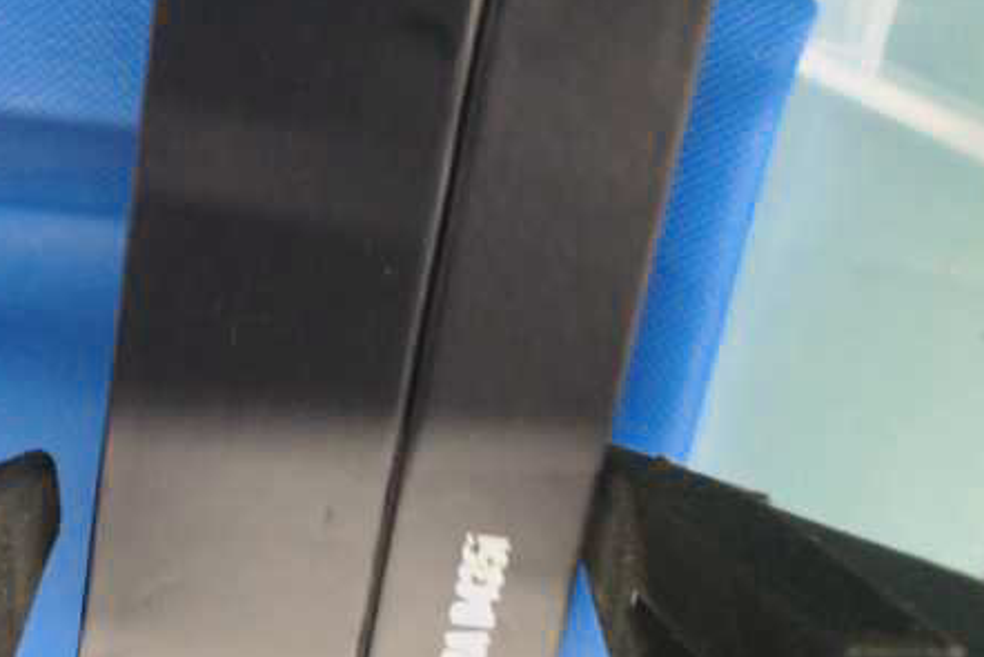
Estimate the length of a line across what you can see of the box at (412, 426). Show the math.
Actual size: about 5.1 cm
Edges: (112, 391), (605, 450)
Size in the image = sqrt((605 - 112)^2 + (450 - 391)^2) = 497 px
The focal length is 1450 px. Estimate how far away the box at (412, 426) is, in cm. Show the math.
Depth = focal length * actual size / size in the image = 1450 * 5.1 / 497 = 14.9 cm
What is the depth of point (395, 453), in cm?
15.0
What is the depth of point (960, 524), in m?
0.277
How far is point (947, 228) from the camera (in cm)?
25.8
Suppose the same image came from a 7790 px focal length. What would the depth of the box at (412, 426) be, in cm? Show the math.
Depth = focal length * actual size / size in the image = 7790 * 5.1 / 497 = 79.9 cm
